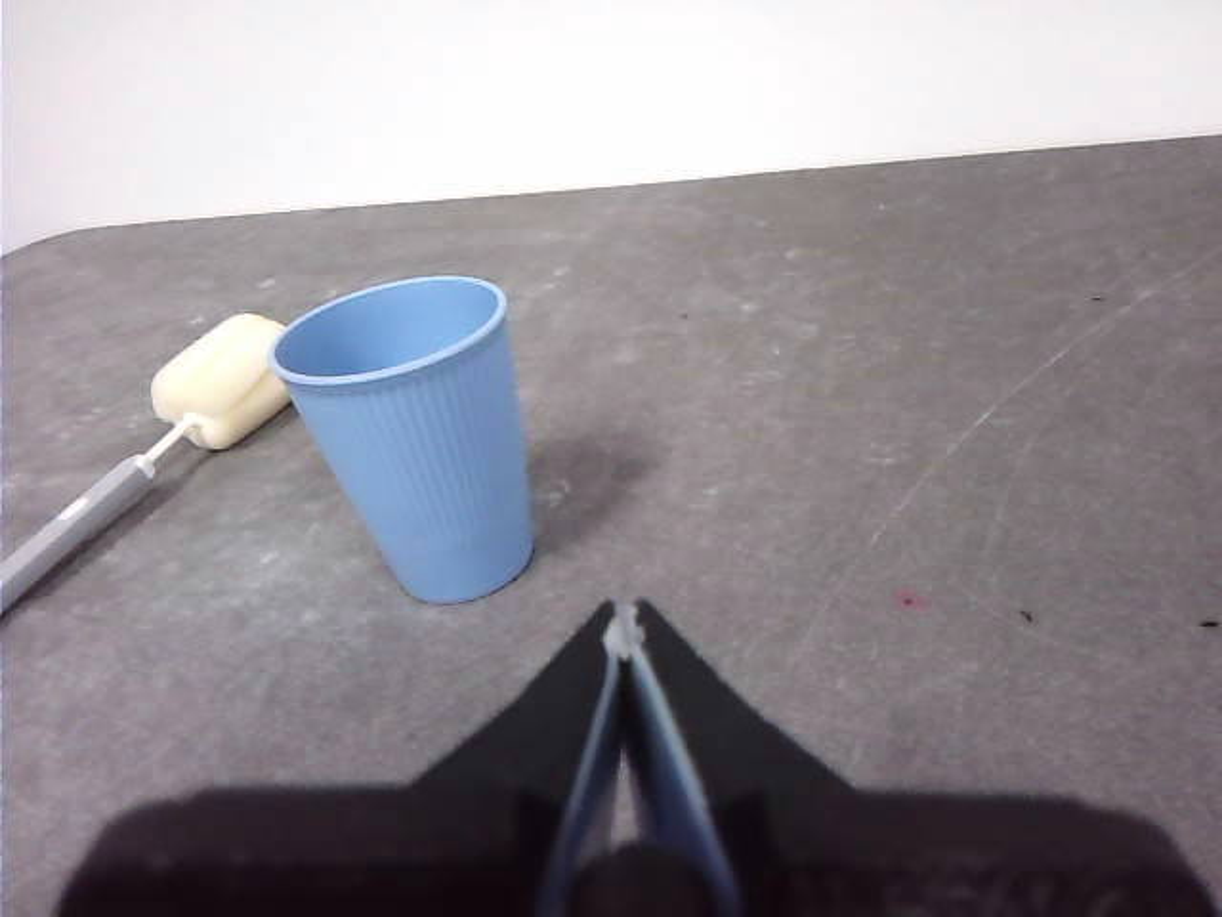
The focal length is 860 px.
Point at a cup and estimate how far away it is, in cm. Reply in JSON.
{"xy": [396, 371], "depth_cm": 25.4}
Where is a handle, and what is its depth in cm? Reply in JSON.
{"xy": [128, 478], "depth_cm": 41.7}
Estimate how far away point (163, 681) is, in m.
0.319
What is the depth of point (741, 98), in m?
0.697
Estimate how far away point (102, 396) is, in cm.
55.3
